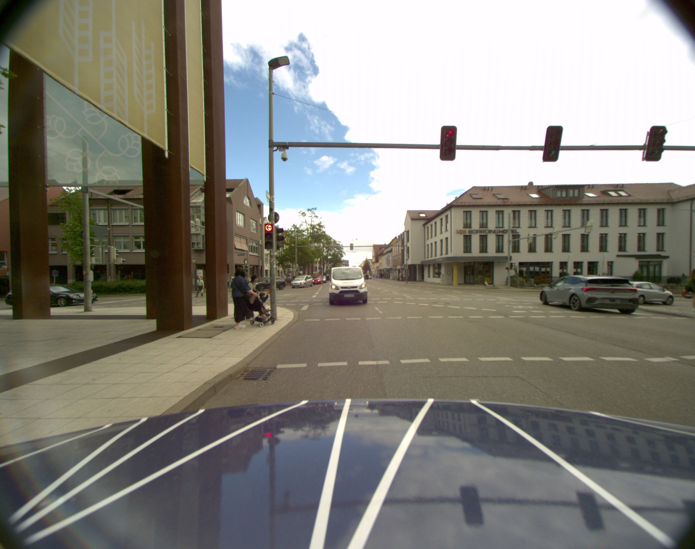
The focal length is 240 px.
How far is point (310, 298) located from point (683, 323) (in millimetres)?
16580

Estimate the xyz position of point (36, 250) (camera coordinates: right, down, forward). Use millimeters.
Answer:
(-10827, -933, 8461)

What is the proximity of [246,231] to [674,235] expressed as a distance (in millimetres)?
56567

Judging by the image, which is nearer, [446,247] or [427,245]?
[446,247]

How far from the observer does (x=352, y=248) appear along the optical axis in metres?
39.4

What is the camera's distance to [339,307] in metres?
12.2

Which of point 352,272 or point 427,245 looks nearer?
point 352,272

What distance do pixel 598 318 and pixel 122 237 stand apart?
45.7m

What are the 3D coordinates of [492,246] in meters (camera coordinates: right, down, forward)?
(18.68, -3.98, 31.85)

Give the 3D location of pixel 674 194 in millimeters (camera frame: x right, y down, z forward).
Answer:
(42728, -10857, 32057)

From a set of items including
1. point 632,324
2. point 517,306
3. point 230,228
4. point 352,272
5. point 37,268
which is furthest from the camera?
point 230,228

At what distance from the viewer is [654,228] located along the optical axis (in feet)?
103

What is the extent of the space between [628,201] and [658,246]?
706 cm

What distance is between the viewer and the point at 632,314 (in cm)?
924

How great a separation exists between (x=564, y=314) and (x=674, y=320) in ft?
10.8

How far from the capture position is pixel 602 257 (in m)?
31.6

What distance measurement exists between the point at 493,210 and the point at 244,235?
111ft

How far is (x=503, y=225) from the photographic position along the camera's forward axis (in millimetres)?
31922

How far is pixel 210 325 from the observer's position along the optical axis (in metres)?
7.70

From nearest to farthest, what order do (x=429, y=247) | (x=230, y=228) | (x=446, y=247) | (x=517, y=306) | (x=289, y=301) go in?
1. (x=517, y=306)
2. (x=289, y=301)
3. (x=230, y=228)
4. (x=446, y=247)
5. (x=429, y=247)

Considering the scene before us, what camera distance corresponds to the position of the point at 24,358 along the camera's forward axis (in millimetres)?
4911

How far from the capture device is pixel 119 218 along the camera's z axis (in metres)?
31.9

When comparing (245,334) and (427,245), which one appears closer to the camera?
(245,334)
